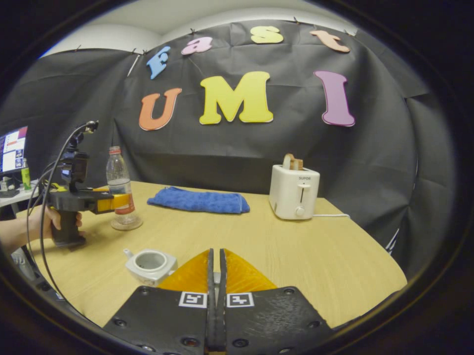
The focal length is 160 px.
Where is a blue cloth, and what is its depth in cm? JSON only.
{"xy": [216, 202], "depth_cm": 55.8}
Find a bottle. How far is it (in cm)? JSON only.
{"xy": [126, 221], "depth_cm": 38.1}
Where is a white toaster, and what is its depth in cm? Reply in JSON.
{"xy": [293, 183], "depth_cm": 42.6}
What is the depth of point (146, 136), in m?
0.981
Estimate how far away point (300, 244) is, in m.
0.324
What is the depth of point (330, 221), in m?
0.427
